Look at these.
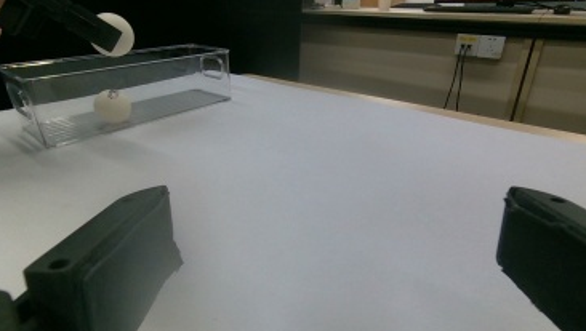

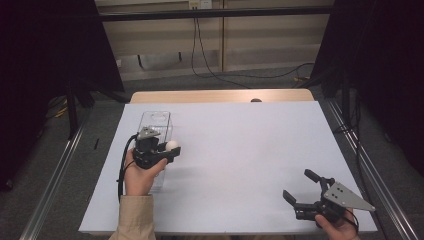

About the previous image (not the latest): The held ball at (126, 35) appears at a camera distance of 341 millimeters.
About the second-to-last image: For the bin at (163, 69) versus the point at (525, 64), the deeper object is the point at (525, 64).
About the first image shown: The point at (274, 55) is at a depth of 1298 millimeters.
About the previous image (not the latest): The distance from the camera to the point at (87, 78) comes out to 374 millimeters.
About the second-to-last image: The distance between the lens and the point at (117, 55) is 343 millimeters.
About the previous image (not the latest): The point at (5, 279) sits 205 millimeters from the camera.
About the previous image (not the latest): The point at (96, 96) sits 386 millimeters from the camera.
